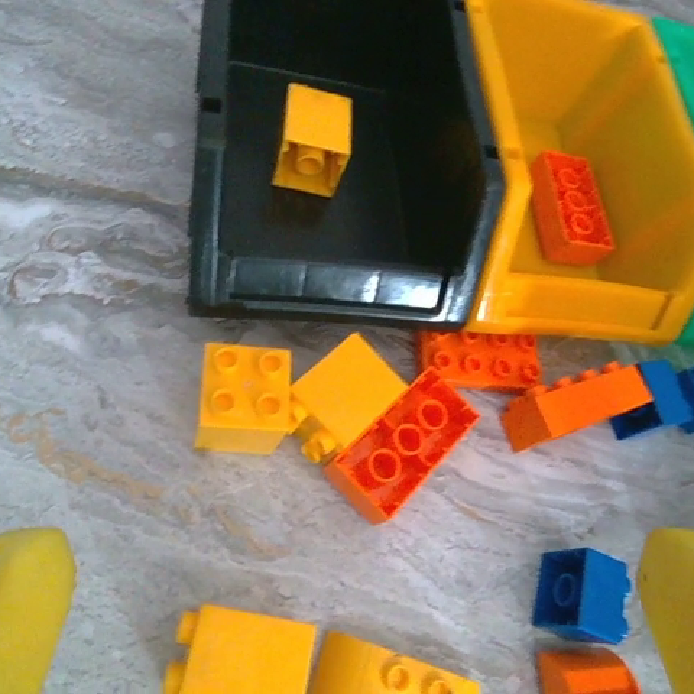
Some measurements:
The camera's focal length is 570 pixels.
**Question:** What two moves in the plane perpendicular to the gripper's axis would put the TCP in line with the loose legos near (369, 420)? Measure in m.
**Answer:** 0.006 m right and 0.049 m down

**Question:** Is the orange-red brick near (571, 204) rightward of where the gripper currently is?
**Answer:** yes

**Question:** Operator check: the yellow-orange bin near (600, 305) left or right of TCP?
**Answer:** right

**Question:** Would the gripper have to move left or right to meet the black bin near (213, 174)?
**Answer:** left

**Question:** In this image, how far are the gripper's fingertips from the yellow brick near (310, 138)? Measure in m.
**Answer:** around 0.216 m

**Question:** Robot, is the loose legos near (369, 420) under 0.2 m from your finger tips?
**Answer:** yes

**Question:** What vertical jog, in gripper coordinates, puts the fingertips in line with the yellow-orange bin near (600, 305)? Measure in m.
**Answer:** 0.026 m down

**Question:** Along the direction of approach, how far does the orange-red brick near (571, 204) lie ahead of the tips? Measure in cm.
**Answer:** around 25.2 cm

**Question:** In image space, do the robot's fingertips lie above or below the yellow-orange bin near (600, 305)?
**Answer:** below

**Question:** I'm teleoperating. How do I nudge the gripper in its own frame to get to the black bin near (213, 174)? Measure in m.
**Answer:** 0.050 m left, 0.041 m up and 0.136 m forward

